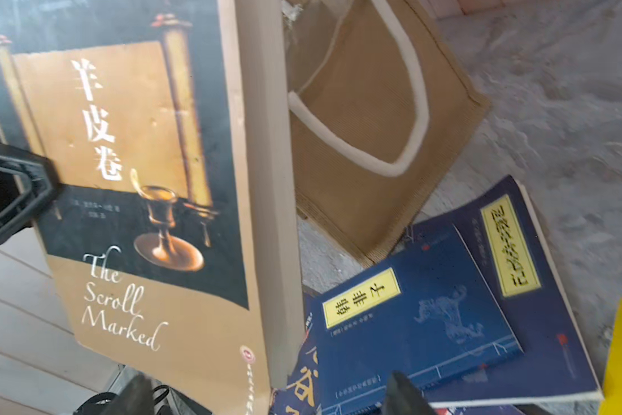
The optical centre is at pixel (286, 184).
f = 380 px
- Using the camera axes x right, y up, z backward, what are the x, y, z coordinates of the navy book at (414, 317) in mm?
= (139, -125, -368)
